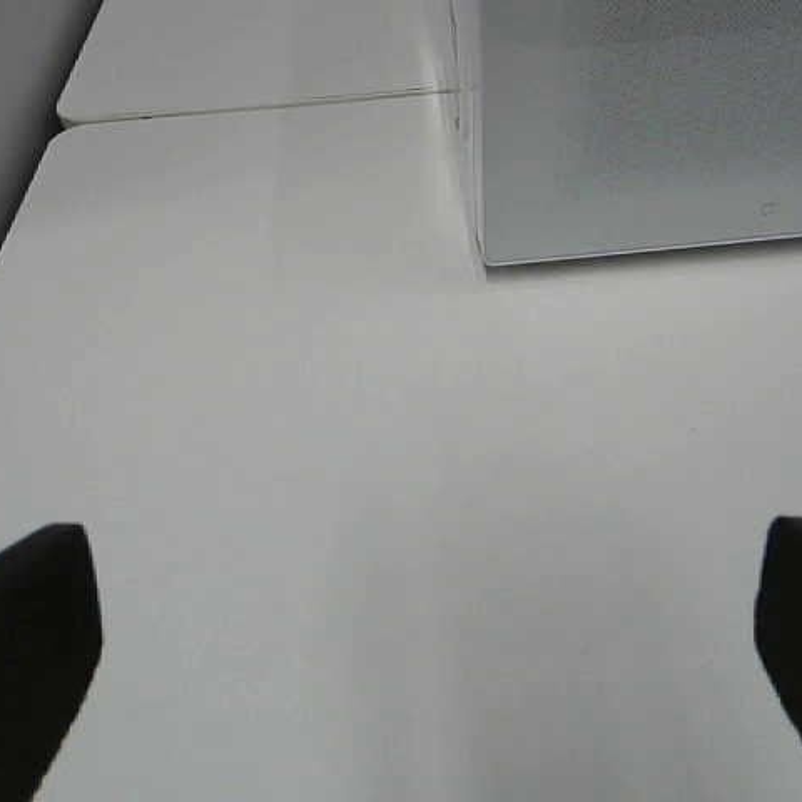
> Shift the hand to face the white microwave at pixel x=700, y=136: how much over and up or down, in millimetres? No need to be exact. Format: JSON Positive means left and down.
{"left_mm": -152, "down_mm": -29}
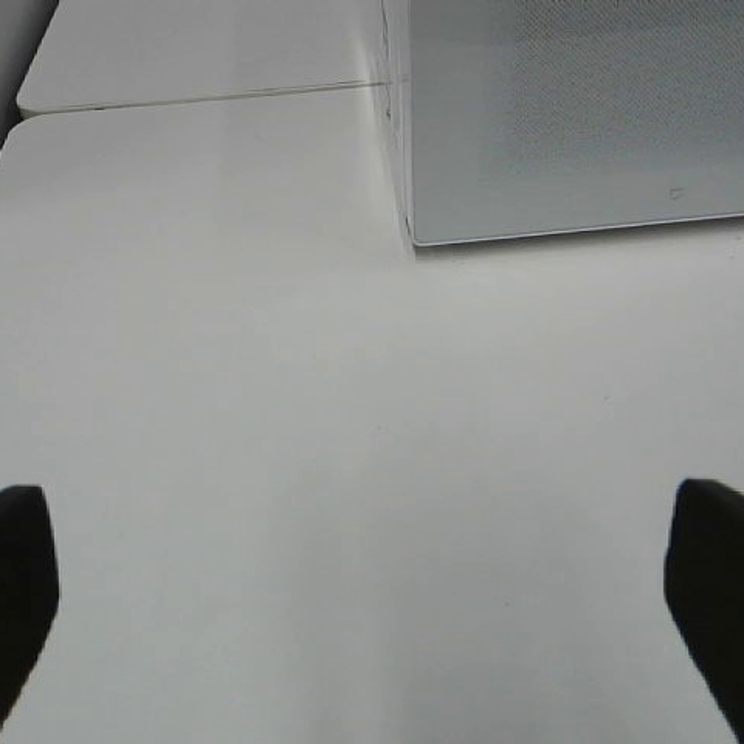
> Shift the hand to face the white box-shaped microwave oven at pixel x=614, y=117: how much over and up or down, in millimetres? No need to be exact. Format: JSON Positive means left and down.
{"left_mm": -147, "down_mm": -35}
